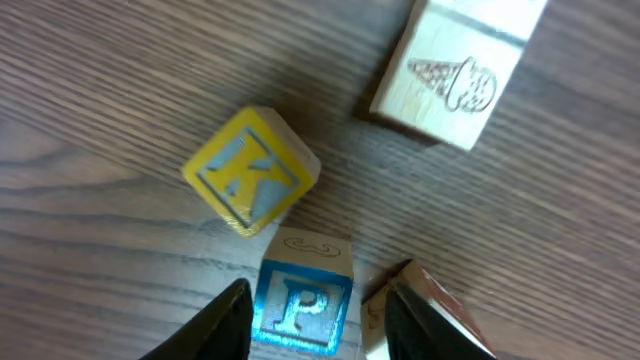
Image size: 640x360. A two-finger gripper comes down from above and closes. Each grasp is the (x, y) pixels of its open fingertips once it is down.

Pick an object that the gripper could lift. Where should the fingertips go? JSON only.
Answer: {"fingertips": [[167, 164], [366, 160]]}

